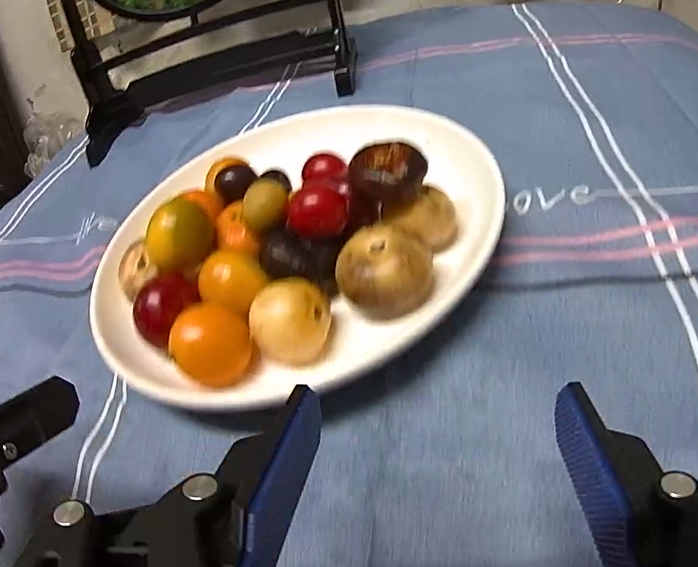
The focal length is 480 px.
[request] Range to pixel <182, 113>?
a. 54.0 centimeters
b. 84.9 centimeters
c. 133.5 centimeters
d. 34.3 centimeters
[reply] a
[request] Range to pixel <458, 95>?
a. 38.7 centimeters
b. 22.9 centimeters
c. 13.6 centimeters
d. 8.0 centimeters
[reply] a
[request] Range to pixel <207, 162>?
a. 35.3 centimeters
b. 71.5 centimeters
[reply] a
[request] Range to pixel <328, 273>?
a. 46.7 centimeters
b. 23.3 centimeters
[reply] b
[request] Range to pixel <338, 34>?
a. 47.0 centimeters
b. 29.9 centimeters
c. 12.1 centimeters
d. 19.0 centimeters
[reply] a
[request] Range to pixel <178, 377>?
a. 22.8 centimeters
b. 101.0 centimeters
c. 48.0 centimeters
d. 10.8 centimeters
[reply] a
